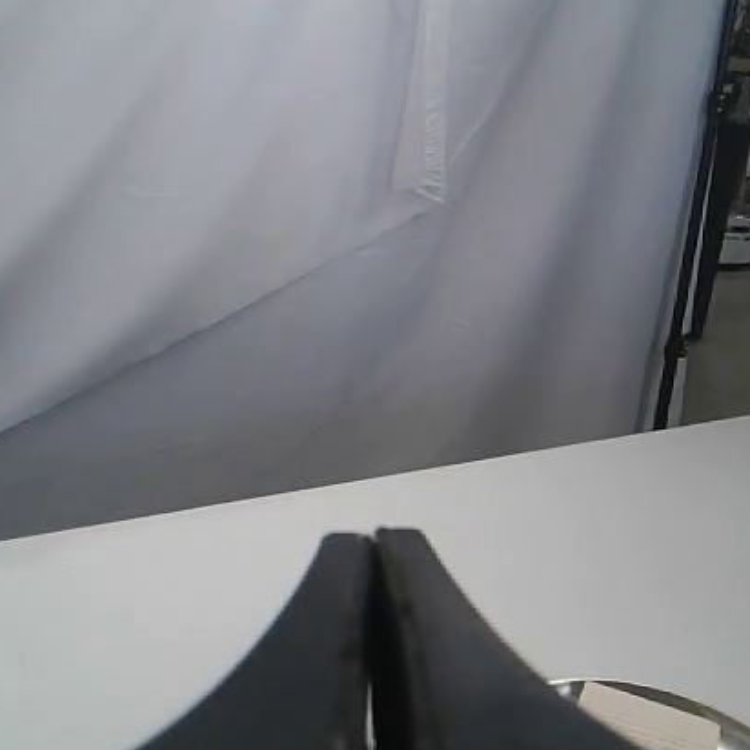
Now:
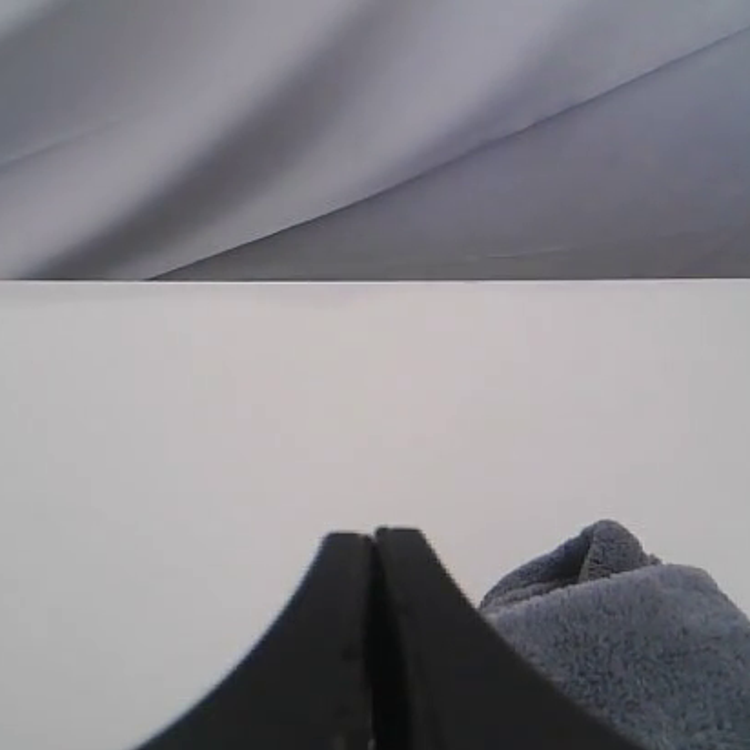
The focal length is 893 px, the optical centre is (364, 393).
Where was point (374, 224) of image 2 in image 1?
[35, 440]
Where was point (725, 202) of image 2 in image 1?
[324, 387]
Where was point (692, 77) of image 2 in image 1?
[285, 302]
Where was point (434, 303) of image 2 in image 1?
[119, 545]
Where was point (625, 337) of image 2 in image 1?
[268, 553]
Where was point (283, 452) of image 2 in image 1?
[26, 718]
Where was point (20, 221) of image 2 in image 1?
out of view
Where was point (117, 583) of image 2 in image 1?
out of view
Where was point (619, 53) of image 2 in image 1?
[228, 289]
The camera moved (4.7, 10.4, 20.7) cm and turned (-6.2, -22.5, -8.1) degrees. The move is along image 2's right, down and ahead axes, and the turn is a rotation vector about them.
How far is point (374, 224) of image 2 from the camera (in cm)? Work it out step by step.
Same point in image 1: (35, 440)
Lens distortion: small
Corrected for the turn = (35, 440) rotated by (6.2, 22.5, 8.1) degrees = (402, 322)
Disparity in y = 322 - 224 = 98 px
Pixels from centre = 322 - 393 = -71 px
Depth = (focal length * move down - pixels from centre * move ahead) / disparity = (893 * 10.4 - (-71) * 20.7) / 98 = (9287.2 - (-1469.7)) / 98 = 10756.9 / 98 = 109.8 cm
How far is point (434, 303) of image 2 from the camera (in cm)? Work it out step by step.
Same point in image 1: (119, 545)
Lens distortion: small
Corrected for the turn = (119, 545) rotated by (6.2, 22.5, 8.1) degrees = (465, 433)
Disparity in y = 433 - 303 = 130 px
Pixels from centre = 433 - 393 = 40 px
Depth = (focal length * move down - pixels from centre * move ahead) / disparity = (893 * 10.4 - 40 * 20.7) / 130 = (9287.2 - 828) / 130 = 8459.2 / 130 = 65.1 cm
